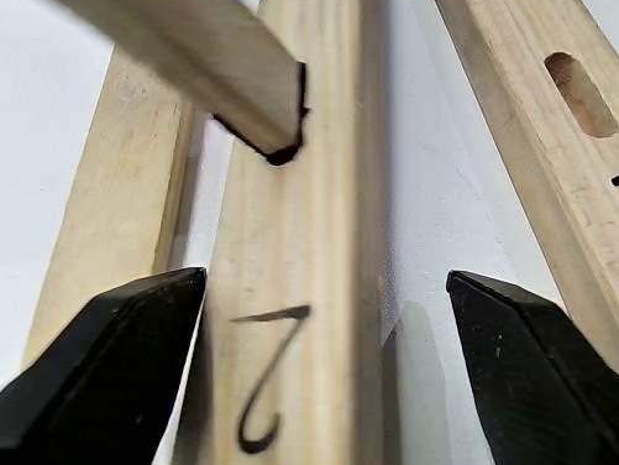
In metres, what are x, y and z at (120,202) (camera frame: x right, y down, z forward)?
(-0.054, -0.008, 0.112)

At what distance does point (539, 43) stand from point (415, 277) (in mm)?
85

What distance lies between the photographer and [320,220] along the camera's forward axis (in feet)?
0.28

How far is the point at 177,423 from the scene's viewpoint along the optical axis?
3.22 inches

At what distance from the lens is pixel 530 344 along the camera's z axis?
5.9 centimetres

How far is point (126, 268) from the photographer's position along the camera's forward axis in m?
0.10

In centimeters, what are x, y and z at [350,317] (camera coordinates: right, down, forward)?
(0.9, 1.8, 7.7)

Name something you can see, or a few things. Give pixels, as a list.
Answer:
- crossbar [150,11]

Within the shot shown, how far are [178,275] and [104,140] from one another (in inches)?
2.46

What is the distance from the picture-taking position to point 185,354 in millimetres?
83

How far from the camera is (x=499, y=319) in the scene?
69 millimetres

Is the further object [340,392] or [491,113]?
[491,113]

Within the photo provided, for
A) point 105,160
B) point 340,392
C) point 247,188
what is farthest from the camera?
point 105,160

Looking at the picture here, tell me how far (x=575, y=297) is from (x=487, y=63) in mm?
81

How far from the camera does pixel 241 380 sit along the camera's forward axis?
3.01 inches

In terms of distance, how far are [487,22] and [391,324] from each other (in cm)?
10.5

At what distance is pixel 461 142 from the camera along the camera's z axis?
13.2cm

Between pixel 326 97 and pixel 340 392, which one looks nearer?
pixel 340 392
